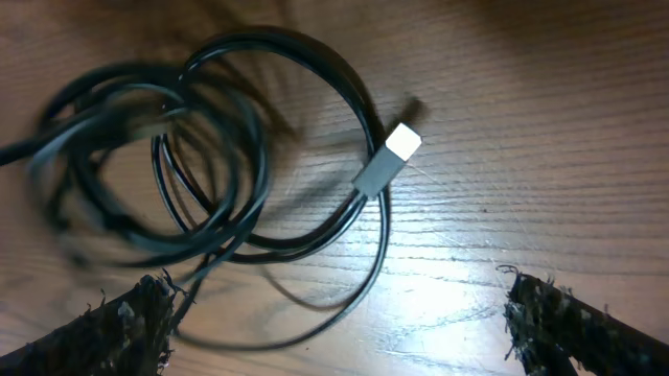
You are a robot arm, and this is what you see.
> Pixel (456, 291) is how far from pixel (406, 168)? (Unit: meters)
roughly 0.078 m
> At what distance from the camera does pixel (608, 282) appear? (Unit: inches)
roughly 6.6 in
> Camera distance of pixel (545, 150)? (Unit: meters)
roughly 0.154 m
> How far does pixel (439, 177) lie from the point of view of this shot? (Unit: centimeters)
roughly 17.2 cm
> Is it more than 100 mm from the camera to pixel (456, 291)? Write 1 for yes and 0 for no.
1
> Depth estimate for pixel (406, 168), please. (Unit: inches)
roughly 6.9 in
